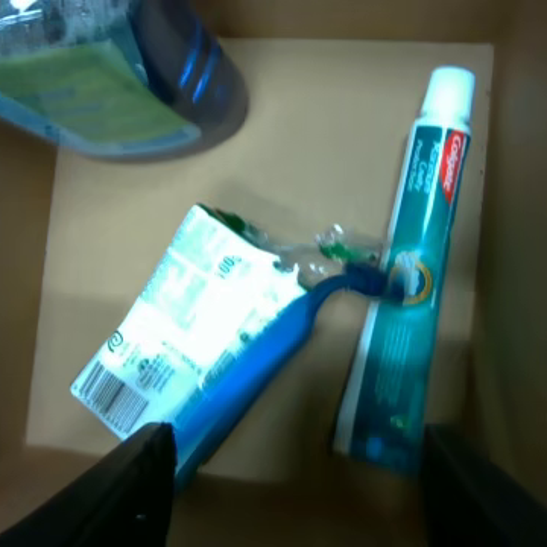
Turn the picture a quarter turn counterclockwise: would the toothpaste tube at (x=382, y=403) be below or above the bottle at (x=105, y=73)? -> above
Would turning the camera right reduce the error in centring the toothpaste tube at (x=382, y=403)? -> yes
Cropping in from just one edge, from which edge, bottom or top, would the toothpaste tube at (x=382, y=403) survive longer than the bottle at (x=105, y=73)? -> top
